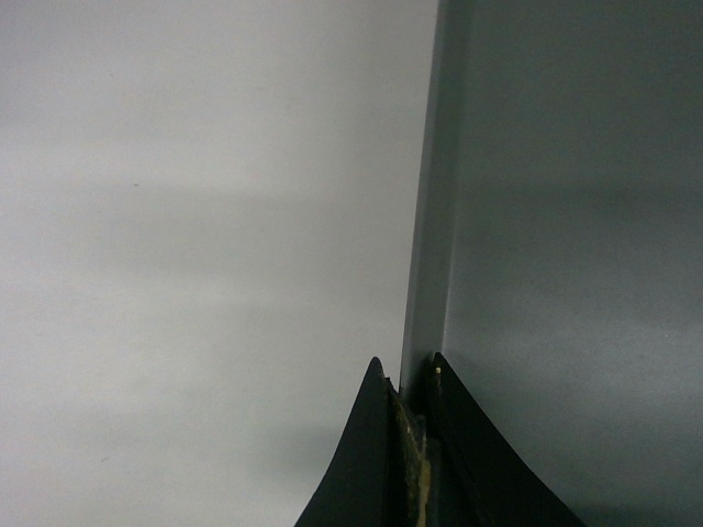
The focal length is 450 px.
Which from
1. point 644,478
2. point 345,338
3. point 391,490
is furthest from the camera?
point 345,338

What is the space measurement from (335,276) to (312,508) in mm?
117

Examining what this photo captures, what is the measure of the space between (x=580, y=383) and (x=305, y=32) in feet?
0.562

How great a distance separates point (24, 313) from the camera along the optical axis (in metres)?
0.181

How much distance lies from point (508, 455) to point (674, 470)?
0.057 meters

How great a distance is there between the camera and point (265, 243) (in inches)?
7.10

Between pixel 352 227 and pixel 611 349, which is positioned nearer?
pixel 611 349

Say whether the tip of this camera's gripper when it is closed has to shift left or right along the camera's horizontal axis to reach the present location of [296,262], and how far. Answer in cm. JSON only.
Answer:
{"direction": "left", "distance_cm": 3.5}

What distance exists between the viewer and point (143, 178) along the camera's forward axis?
0.186 metres

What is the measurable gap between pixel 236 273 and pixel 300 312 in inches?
1.20

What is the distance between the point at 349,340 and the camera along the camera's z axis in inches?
6.67

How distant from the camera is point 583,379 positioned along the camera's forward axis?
0.335ft

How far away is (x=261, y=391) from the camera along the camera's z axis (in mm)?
173

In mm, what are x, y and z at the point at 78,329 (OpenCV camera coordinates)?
(-114, 23, 179)

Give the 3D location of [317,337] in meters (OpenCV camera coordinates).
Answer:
(-0.017, 0.025, 0.173)

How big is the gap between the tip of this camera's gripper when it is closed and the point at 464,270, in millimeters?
29

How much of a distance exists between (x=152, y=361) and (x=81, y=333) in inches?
1.25

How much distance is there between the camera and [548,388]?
0.337 feet

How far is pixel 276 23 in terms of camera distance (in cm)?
19.1

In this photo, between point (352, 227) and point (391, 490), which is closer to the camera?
point (391, 490)

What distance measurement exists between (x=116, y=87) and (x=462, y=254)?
0.562 feet

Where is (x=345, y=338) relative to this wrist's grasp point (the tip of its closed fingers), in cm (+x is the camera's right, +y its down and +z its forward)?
(-1.5, 0.2, 7.0)

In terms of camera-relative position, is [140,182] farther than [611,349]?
Yes

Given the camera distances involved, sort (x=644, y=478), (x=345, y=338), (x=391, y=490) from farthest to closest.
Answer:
1. (x=345, y=338)
2. (x=644, y=478)
3. (x=391, y=490)

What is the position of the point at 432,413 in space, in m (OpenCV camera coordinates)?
(0.013, 0.025, 0.080)

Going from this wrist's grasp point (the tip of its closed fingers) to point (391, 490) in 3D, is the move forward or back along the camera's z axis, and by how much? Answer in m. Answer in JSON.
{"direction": "back", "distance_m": 0.021}

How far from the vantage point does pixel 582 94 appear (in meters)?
0.109
